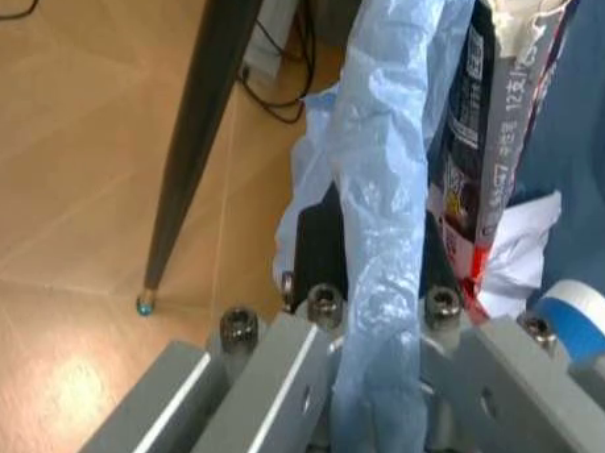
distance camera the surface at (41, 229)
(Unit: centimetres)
82.6

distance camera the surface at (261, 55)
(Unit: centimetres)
104.6

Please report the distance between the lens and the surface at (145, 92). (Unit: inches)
38.1

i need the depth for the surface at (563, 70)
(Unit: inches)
7.7

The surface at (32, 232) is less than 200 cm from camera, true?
Yep.

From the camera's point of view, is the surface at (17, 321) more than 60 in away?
Nope.

